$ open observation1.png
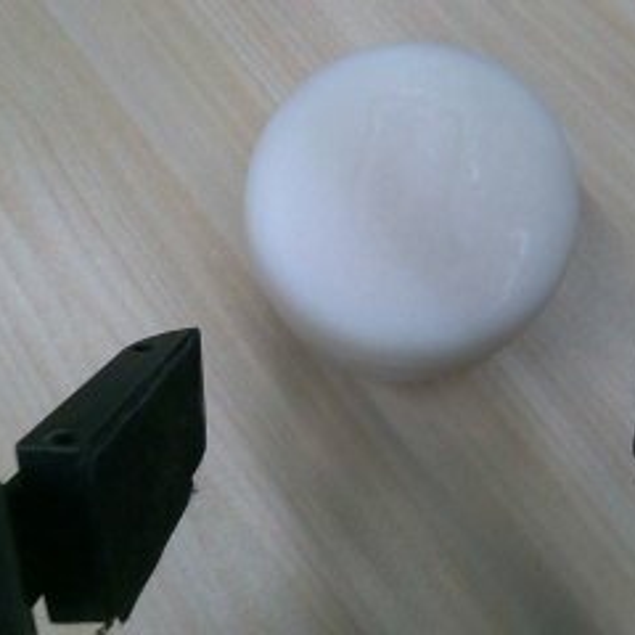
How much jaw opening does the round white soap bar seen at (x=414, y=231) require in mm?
The width of the round white soap bar seen at (x=414, y=231) is 62mm.
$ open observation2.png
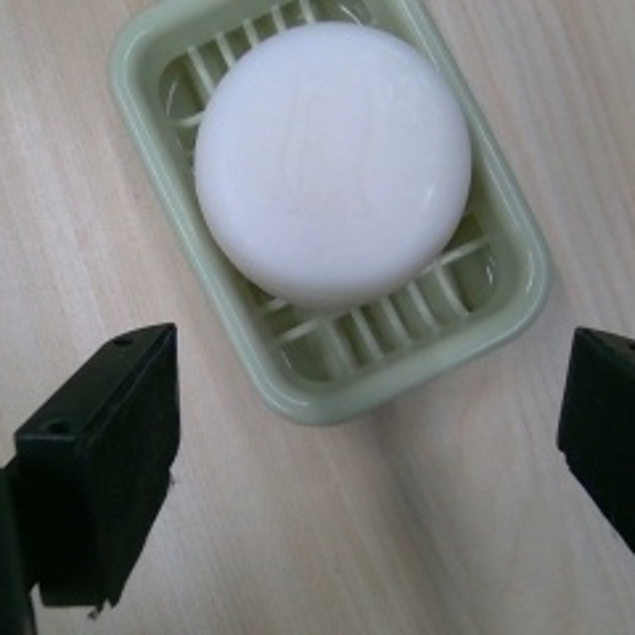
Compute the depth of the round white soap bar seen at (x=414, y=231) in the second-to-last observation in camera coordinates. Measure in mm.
The distance between the lens and the round white soap bar seen at (x=414, y=231) in the second-to-last observation is 102mm.
